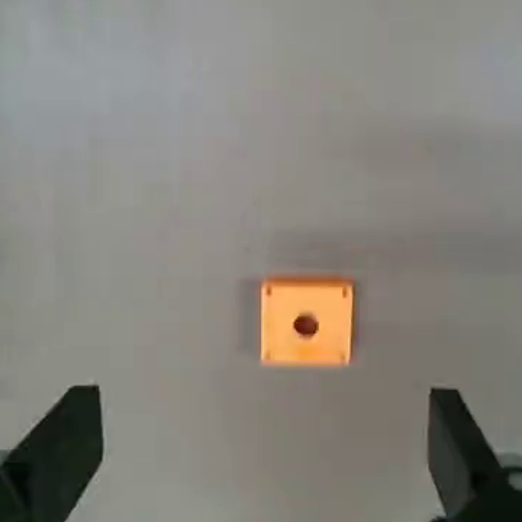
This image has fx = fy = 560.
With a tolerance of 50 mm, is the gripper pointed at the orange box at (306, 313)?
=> No
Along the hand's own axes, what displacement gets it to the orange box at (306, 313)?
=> Right by 10 mm; down by 77 mm; forward by 322 mm
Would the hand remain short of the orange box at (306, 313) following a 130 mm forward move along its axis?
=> Yes
